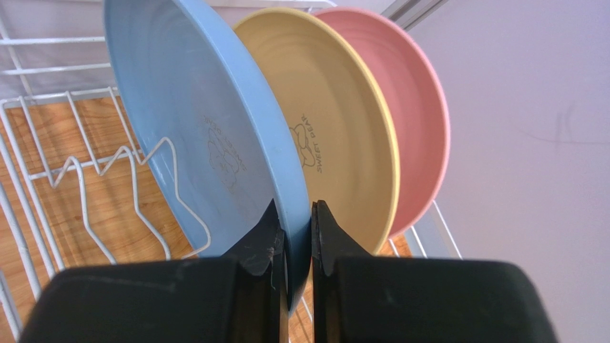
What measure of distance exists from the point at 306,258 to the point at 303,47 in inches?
6.24

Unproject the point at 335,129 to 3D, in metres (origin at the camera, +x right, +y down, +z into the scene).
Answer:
(0.023, -0.027, 0.208)

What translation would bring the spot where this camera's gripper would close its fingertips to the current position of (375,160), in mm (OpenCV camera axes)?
(42, -23, 24)

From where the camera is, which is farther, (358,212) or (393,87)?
(393,87)

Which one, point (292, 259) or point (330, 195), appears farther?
point (330, 195)

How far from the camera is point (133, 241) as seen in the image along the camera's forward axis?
248 mm

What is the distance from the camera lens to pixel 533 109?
1.046 feet

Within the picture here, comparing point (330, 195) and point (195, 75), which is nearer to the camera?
point (195, 75)

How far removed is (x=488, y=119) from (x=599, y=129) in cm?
9.5

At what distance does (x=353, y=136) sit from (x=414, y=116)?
0.058 metres

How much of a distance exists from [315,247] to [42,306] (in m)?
0.065

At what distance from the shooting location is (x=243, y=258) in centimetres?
7.9

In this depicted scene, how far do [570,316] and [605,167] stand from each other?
0.176 m

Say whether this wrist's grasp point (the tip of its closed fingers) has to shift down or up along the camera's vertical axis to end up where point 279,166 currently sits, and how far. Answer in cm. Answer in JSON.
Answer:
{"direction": "up", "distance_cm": 1.8}

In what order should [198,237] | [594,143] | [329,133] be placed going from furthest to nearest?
[594,143] > [198,237] > [329,133]

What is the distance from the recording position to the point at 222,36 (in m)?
0.100

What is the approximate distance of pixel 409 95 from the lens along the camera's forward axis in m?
0.218

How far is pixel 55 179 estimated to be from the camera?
0.230m

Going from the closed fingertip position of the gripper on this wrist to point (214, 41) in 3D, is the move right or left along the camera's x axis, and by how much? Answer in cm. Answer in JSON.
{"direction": "left", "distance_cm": 2.7}

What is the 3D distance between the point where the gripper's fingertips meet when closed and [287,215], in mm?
47

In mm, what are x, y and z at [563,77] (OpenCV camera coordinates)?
(254, -90, 295)

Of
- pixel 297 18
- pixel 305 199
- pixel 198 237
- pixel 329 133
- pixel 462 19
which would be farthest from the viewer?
pixel 462 19

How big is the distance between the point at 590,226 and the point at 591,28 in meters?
0.191

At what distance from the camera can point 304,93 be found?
21.9cm

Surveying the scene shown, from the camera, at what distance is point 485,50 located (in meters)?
0.336

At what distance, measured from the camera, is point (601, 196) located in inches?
11.76

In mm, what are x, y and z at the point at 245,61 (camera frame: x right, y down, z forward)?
(-18, -36, 102)
